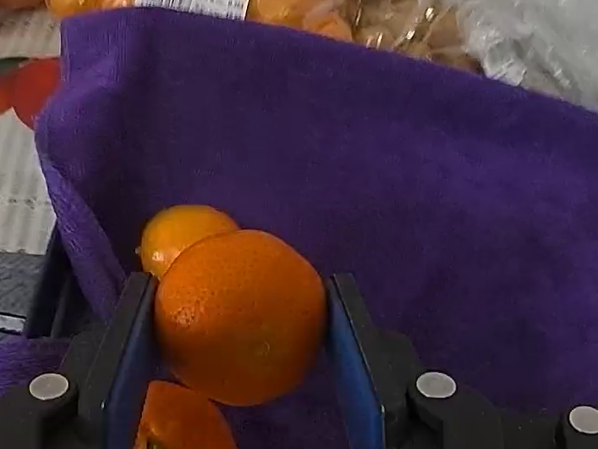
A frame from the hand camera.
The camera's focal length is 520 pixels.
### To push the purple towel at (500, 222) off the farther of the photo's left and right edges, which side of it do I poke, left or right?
right

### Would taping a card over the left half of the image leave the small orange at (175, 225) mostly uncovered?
no

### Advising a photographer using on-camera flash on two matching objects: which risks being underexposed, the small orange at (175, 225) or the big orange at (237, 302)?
the small orange

